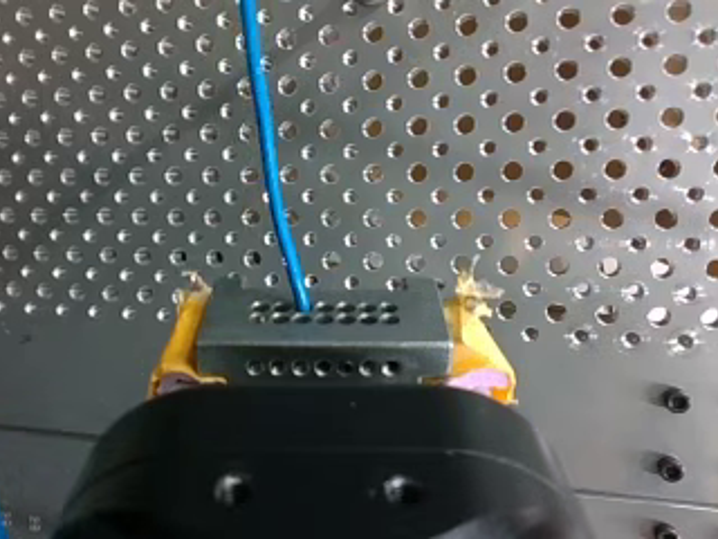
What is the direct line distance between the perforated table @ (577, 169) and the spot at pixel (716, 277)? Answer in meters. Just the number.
0.069

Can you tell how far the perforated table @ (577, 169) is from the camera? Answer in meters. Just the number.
0.282

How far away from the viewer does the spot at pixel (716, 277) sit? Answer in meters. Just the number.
0.277

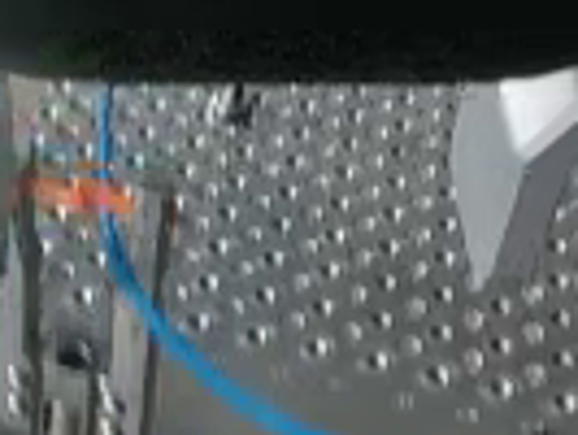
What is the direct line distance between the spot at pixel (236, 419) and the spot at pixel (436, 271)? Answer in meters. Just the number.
0.107

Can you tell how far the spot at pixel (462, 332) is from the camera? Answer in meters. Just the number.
0.459

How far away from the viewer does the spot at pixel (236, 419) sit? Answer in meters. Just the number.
0.411

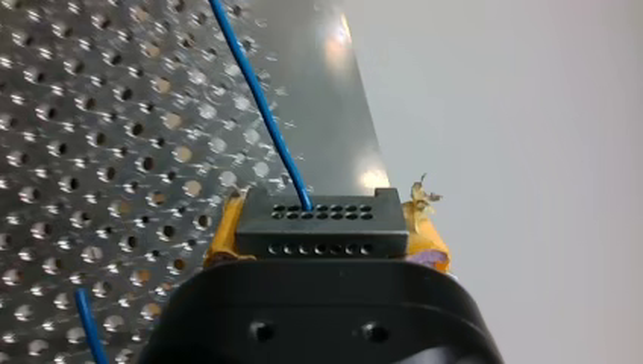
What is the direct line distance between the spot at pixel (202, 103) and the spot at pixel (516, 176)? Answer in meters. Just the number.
0.203

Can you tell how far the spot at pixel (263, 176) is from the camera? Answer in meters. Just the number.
0.262

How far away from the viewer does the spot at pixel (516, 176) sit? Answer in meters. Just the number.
0.299

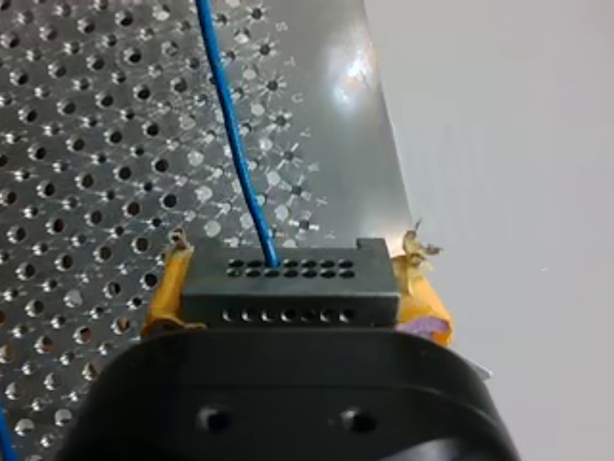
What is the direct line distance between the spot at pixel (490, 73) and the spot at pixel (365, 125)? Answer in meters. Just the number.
0.083

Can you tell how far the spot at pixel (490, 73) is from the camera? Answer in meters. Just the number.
0.345

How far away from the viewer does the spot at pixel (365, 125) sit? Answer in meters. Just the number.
0.329

